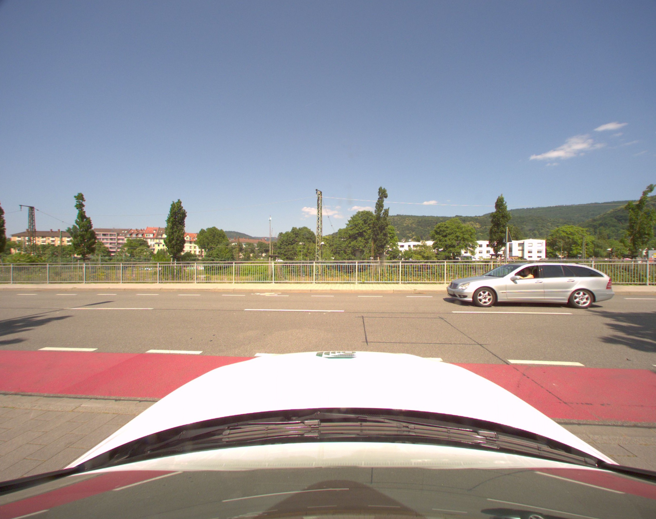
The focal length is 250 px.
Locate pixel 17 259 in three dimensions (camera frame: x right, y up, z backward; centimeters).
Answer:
(-2942, -12, -2294)

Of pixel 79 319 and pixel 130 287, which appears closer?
pixel 79 319

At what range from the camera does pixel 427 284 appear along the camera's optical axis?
13.3 meters

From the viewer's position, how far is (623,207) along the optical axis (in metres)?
14.5

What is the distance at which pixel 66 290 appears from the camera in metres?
13.2

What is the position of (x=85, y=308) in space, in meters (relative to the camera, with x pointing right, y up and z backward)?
(-7.98, -1.61, -7.92)

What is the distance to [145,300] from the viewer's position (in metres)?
9.36

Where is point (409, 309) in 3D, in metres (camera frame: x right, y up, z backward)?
(2.28, -1.50, -7.31)

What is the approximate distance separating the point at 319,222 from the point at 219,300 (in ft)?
70.0

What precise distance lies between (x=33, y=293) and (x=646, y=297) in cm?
2666

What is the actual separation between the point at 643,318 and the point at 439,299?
4.77m

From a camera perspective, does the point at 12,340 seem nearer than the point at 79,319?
Yes

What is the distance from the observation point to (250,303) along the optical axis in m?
8.52

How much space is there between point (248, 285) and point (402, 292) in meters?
8.26

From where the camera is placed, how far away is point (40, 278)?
15917 mm

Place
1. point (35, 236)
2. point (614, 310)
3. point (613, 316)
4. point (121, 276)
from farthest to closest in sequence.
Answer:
1. point (35, 236)
2. point (121, 276)
3. point (614, 310)
4. point (613, 316)

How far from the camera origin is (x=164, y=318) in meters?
6.49

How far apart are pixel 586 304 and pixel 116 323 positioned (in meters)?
13.0

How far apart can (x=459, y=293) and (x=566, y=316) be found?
298 cm

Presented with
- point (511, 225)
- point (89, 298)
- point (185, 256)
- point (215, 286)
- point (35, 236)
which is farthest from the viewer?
point (35, 236)

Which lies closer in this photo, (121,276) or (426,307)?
(426,307)

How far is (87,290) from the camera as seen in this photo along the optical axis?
13.2 meters

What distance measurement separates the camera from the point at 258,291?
40.7ft
